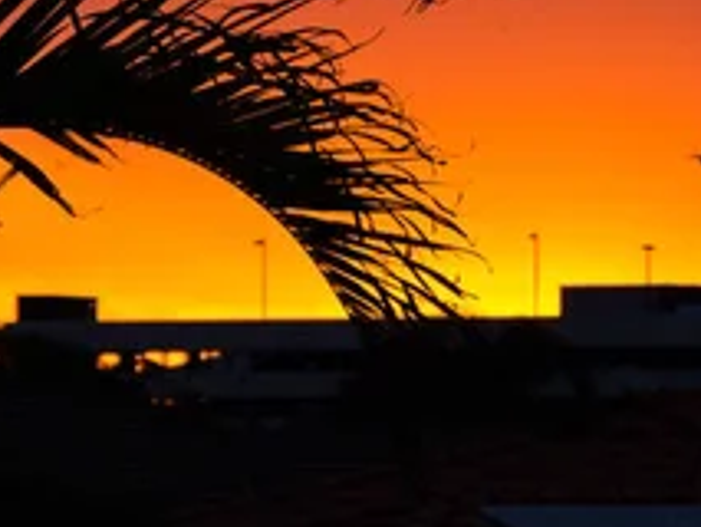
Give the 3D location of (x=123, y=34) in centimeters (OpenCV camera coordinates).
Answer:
(-46, -47, 592)

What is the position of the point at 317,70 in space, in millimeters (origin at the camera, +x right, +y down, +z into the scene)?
(-71, -418, 6289)

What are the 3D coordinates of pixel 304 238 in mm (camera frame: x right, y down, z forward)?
(-104, -56, 6548)

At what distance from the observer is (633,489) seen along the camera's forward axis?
3933 centimetres

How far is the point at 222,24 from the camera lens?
6151mm

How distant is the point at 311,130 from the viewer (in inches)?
249

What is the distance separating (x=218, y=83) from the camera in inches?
243

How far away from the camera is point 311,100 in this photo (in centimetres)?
628

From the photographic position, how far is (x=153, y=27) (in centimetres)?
599

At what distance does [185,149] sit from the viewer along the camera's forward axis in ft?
20.4

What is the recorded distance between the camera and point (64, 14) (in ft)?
18.8

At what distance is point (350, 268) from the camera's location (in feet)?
21.3
